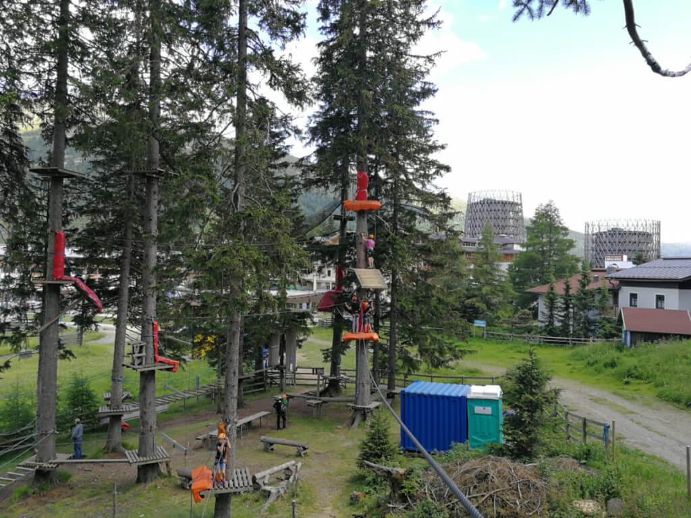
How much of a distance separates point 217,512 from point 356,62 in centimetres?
1791

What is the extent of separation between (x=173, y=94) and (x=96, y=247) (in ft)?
27.9

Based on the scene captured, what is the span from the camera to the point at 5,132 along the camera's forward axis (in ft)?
45.7

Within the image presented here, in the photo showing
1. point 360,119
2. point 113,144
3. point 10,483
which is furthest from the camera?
point 360,119

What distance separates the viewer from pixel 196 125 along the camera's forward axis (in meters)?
13.1

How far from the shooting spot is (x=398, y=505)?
35.0 feet

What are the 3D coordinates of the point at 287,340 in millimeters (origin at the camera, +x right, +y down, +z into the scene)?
(-3461, 4861, 27547)

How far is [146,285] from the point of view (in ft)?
48.0

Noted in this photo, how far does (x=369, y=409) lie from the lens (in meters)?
19.4

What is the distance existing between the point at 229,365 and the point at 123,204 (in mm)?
8538

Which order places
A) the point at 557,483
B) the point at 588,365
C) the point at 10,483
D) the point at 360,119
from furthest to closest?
1. the point at 588,365
2. the point at 360,119
3. the point at 10,483
4. the point at 557,483

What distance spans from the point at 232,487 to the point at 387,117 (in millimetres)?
16367

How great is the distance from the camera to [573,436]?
16.6m

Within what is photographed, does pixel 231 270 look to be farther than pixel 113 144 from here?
No

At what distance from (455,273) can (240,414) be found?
12.3 m

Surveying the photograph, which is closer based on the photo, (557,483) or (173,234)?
(557,483)

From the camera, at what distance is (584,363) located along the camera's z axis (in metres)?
30.4

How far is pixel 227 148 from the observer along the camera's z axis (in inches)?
490

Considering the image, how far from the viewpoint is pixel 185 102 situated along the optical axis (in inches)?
495

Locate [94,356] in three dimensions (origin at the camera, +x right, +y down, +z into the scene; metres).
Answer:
(-23.05, 8.97, 42.72)

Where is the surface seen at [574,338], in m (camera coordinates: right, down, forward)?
(19.14, 6.62, 38.81)

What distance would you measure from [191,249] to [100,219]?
9.27m

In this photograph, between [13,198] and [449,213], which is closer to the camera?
[13,198]
